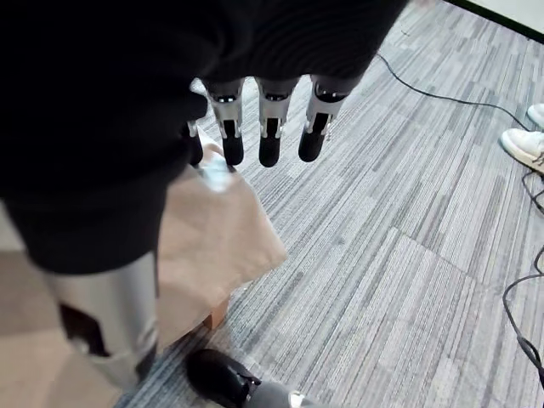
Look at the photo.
Operator: Of the spot at 245,383 and the spot at 536,95, which is a longer way from the camera?
Robot: the spot at 536,95
Operator: Depth ordering question: the spot at 223,206 in front of the spot at 262,127 relative to the camera?
Robot: no
Operator: How far from the camera would you say the spot at 57,334 is?
Robot: 13.2 cm
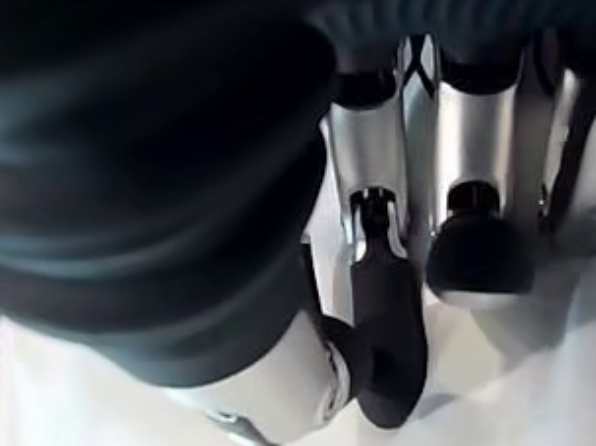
Operator: Of the spot at 447,211 and the spot at 146,309, which is a longer way from the camera?
Robot: the spot at 447,211
Operator: Depth ordering question: the spot at 471,55 in front of the spot at 162,22 relative to the camera?
Robot: no
Operator: How far from the camera would you say the spot at 254,175 is?
Robot: 6.7 cm
